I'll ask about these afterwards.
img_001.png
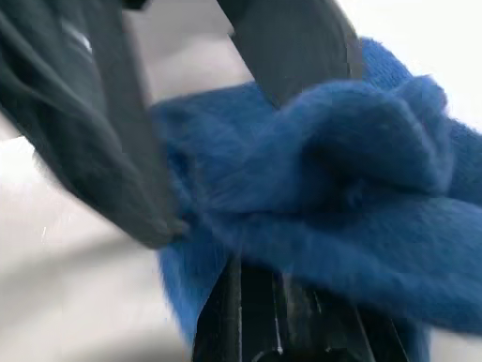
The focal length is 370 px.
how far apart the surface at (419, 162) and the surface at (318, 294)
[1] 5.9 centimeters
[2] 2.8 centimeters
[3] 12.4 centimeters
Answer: [2]
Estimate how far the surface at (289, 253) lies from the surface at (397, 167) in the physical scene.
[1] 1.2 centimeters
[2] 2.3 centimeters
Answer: [2]
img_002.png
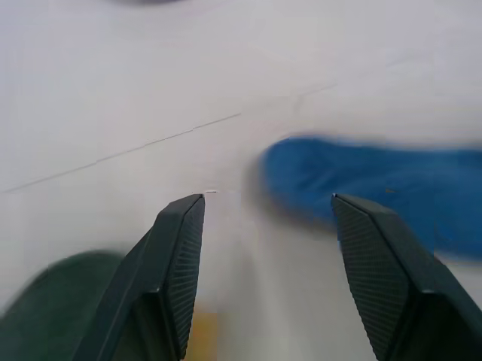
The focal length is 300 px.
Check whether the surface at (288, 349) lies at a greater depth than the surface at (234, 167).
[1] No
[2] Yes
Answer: [1]
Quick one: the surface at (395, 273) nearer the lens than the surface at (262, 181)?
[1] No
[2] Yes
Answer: [2]
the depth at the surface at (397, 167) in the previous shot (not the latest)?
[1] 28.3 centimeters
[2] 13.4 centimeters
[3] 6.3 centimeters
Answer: [3]
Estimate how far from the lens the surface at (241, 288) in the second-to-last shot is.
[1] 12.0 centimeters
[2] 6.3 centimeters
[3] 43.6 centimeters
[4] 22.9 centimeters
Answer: [2]
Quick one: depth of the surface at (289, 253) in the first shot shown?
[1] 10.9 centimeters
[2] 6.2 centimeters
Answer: [2]
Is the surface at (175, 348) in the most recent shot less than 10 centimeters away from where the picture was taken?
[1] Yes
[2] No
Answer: [1]
